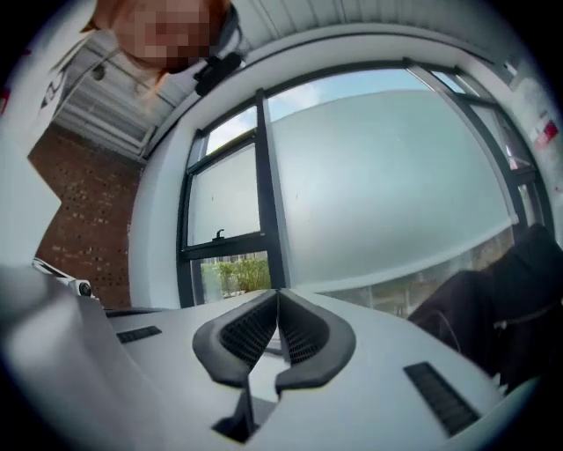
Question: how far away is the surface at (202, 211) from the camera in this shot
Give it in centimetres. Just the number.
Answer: 109.1

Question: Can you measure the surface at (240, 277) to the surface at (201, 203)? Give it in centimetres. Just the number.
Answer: 77.5

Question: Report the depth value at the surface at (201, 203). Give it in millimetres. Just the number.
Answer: 1127

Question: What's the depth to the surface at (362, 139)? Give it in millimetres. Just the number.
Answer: 673

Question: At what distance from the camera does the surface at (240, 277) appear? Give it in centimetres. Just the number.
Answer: 83.8

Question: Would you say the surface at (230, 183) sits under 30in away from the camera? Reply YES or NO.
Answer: NO.

